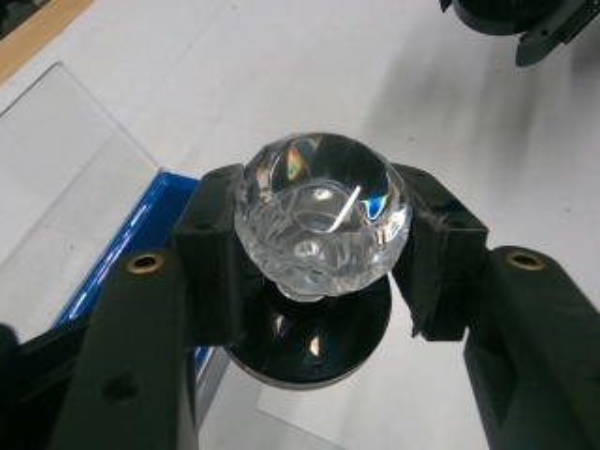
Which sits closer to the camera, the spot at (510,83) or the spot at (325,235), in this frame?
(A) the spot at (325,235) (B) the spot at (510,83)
A
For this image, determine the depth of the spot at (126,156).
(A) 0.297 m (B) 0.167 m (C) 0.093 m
A
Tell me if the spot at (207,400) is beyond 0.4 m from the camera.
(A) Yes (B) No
B
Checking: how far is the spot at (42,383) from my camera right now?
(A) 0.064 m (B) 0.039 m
A
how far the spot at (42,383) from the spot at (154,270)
0.025 m
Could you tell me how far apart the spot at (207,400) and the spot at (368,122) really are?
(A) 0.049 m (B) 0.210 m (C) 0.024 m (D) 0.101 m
B
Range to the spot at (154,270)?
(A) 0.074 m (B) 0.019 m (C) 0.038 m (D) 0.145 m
A
